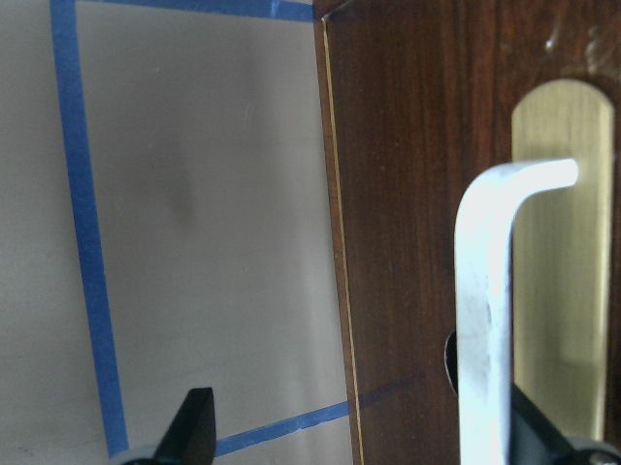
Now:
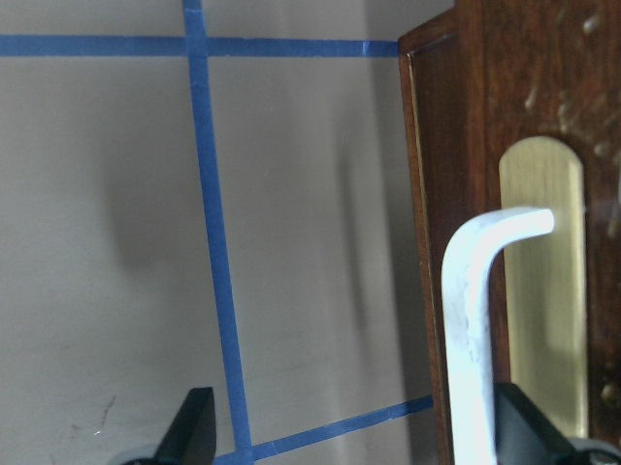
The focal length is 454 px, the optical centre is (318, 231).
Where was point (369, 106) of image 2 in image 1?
[278, 76]
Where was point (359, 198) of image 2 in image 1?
[265, 181]
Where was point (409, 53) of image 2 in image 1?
[324, 17]
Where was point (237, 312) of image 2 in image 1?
[113, 309]
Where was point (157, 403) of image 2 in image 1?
[8, 418]
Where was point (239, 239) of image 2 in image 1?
[115, 223]
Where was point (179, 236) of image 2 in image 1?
[37, 217]
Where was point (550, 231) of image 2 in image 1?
moved
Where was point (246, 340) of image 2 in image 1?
[125, 342]
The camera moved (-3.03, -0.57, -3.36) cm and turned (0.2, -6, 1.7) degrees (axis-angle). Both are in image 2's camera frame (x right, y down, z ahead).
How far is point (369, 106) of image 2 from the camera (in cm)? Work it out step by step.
Same point in image 1: (278, 76)
Lens distortion: small
With the camera's turn undone = (278, 76) rotated by (-0.2, 6, -1.7) degrees = (321, 79)
Disparity in x = 321 - 369 = -48 px
Pixels from centre = 321 - 318 = 3 px
Depth = (focal length · move right - pixels from centre · move ahead) / disparity = (454 · (-3.03) - 3 · (-3.36)) / (-48) = (-1375.62 - (-10.08)) / (-48) = -1365.54 / (-48) = 28.4 cm
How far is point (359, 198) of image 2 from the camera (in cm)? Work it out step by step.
Same point in image 1: (265, 181)
Lens distortion: small
With the camera's turn undone = (265, 181) rotated by (-0.2, 6, -1.7) degrees = (311, 184)
Disparity in x = 311 - 359 = -48 px
Pixels from centre = 311 - 318 = -7 px
Depth = (focal length · move right - pixels from centre · move ahead) / disparity = (454 · (-3.03) - (-7) · (-3.36)) / (-48) = (-1375.62 - 23.52) / (-48) = -1399.14 / (-48) = 29.1 cm
